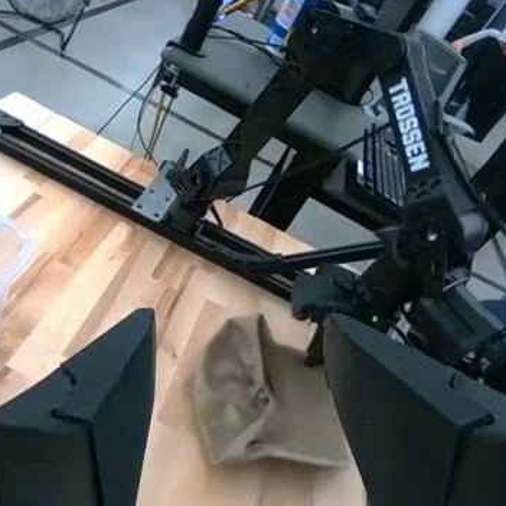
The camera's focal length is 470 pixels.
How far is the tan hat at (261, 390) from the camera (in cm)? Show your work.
Physical span ≈ 18.8 cm
Edge pixels: (242, 317), (279, 457)
Apparent span = √((279 − 242)² + (457 − 317)²) = 145 px
Distance from the camera = focal length × physical span ÷ apparent span = 470 × 18.8 ÷ 145 = 60.9 cm
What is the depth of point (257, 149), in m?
0.630
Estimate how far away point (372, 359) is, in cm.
8.2
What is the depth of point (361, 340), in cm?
8.9
